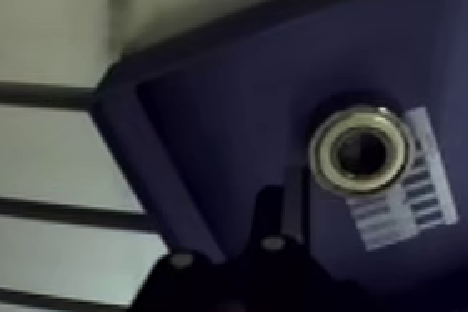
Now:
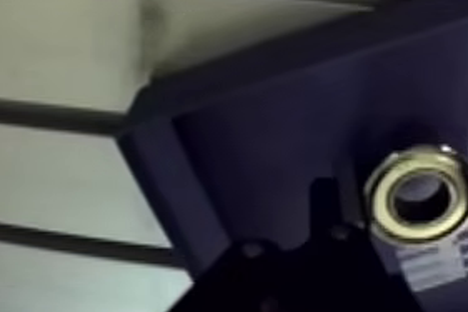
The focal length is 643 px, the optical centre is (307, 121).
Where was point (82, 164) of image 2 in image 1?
[62, 137]
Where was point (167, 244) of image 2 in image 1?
[141, 210]
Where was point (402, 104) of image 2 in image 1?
[344, 71]
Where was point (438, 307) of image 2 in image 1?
[396, 265]
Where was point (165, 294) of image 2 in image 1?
[143, 258]
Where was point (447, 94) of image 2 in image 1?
[385, 60]
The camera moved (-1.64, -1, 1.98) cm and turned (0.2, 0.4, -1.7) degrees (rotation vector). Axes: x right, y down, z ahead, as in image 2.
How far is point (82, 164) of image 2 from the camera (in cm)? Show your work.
Same point in image 1: (62, 137)
Lens distortion: too large to triangulate
Estimated depth ≈ 19.8 cm
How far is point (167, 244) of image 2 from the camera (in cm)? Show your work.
Same point in image 1: (141, 210)
Lens distortion: small
With the camera's turn undone = (141, 210) rotated by (-0.2, -0.4, 1.7) degrees = (134, 207)
Parallax in y = 207 − 244 = -37 px
Pixels from centre = 207 − 121 = 86 px
Depth = (focal length × move down − pixels from centre × move ahead) ÷ parallax = (643 × (-1) − 86 × 1.98) ÷ (-37) = (-643 − 170.28) ÷ (-37) = -813.28 ÷ (-37) = 22.0 cm
